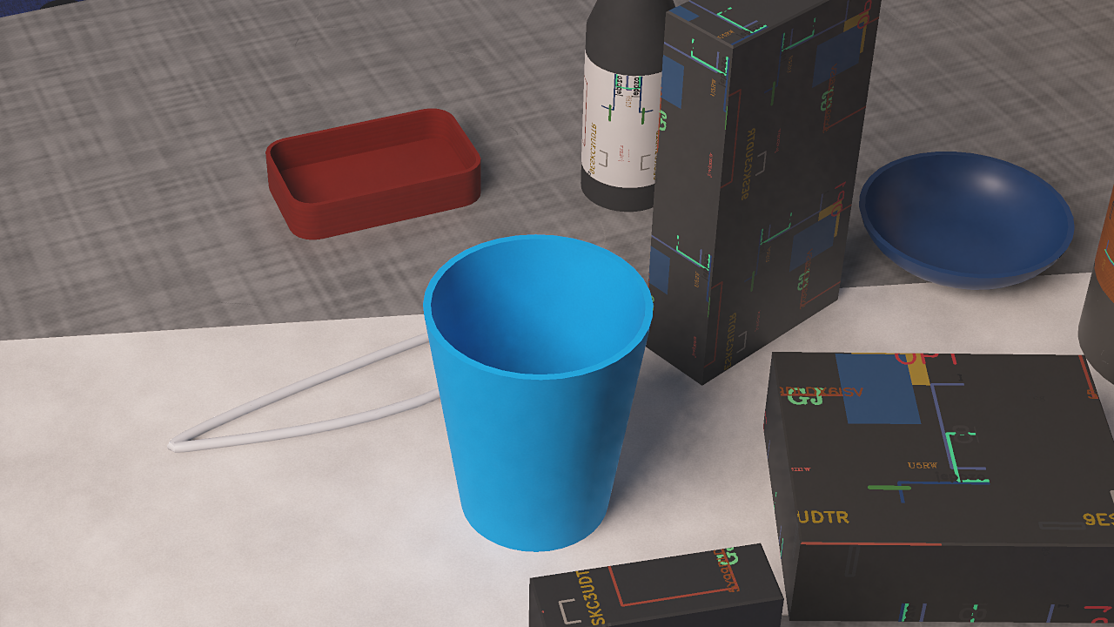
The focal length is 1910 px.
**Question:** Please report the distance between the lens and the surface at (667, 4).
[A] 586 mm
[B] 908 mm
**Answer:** [B] 908 mm

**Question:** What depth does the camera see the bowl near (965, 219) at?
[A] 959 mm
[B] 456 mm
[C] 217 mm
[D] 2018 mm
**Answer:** [A] 959 mm

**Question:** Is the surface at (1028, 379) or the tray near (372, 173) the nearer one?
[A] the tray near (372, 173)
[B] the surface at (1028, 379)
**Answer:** [B] the surface at (1028, 379)

